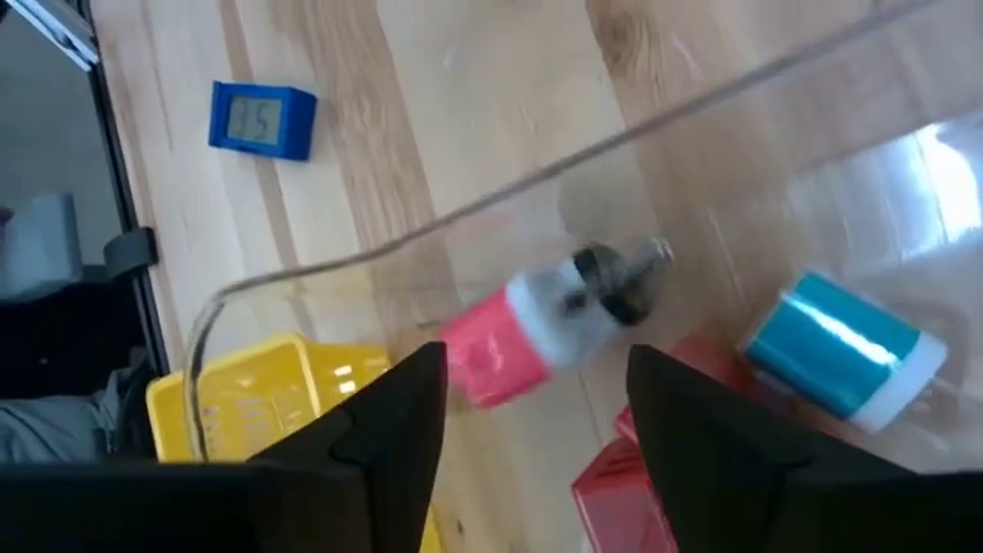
Want to know: the red block at 619,506 or the blue clock, nearer the gripper tips? Answer: the red block
